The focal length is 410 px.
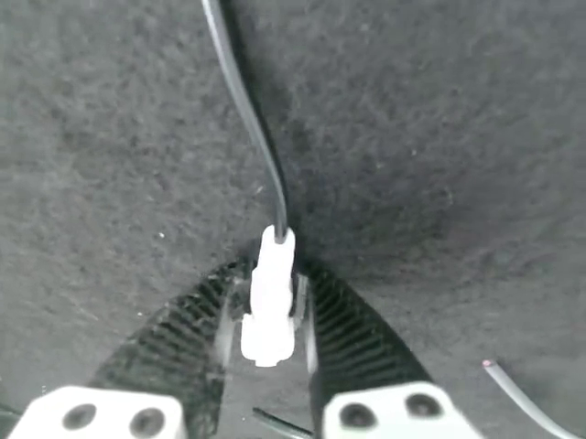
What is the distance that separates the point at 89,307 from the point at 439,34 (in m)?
0.13

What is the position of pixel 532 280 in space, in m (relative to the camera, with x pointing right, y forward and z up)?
(0.061, 0.104, -0.017)

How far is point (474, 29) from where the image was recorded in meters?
0.07

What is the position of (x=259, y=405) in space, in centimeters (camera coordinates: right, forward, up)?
(-1.3, 18.6, -8.6)

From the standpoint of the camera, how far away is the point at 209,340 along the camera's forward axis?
93 mm

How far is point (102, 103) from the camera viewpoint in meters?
0.08

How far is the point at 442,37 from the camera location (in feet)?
0.22

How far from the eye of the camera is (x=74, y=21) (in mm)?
72

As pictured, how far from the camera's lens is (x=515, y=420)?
0.531 ft

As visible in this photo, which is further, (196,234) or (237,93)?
(196,234)

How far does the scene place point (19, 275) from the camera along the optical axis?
134 mm

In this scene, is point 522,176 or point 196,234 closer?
point 522,176

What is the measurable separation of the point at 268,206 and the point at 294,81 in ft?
0.11

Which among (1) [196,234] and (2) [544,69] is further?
(1) [196,234]

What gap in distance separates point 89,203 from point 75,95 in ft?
0.10

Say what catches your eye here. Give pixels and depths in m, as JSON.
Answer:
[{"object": "small white two-prong plug", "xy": [268, 320], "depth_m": 0.112}]

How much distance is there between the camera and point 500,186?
8.5 centimetres
